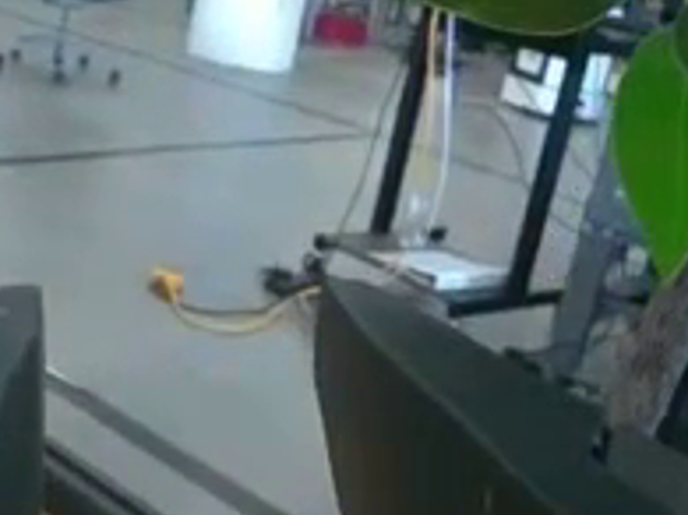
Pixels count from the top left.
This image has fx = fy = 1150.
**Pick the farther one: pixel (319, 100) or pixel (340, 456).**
pixel (319, 100)

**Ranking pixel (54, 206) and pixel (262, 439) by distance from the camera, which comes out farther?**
pixel (54, 206)

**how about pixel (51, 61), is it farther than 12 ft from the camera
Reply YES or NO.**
YES

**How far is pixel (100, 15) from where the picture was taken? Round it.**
around 17 ft

